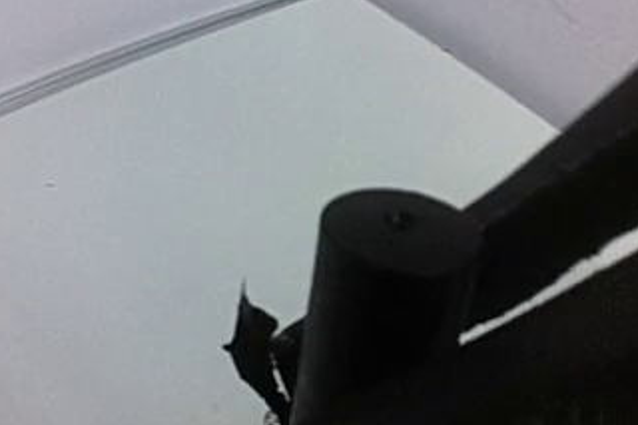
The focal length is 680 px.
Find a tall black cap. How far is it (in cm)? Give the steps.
Location: (375, 304)
Edge pixels: (308, 304), (459, 332)
Size in pixels = √((459 - 308)² + (332 - 304)²) = 154 px
Actual size ≈ 1.4 cm
Distance from the camera = focal length × actual size / size in pixels = 680 × 1.4 / 154 = 6.2 cm
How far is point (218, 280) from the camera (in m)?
0.483
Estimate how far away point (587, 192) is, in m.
0.071
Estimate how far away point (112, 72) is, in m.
0.625
